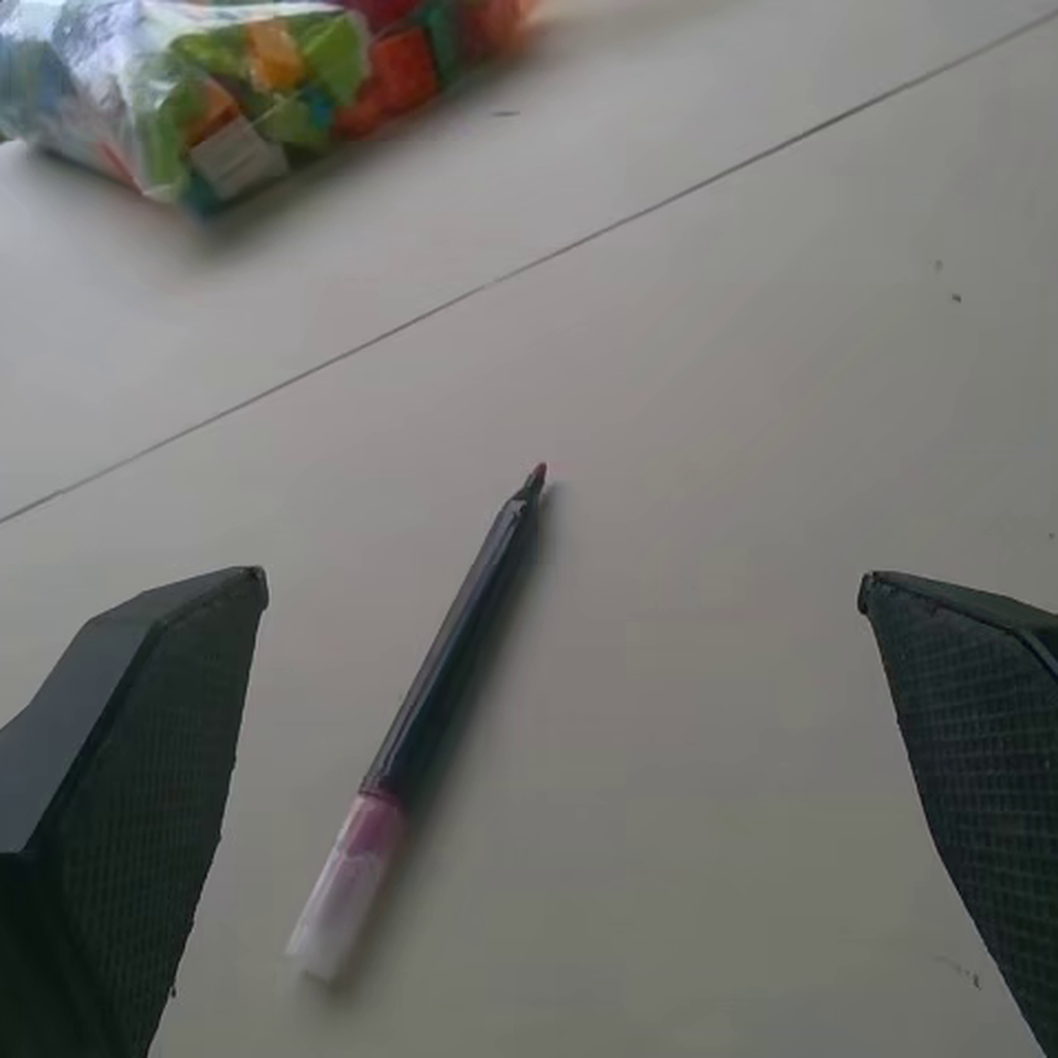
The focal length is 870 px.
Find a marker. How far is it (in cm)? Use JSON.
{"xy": [380, 816], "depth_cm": 18.7}
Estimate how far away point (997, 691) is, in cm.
7.8
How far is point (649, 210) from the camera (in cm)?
34.0
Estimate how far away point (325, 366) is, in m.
0.316
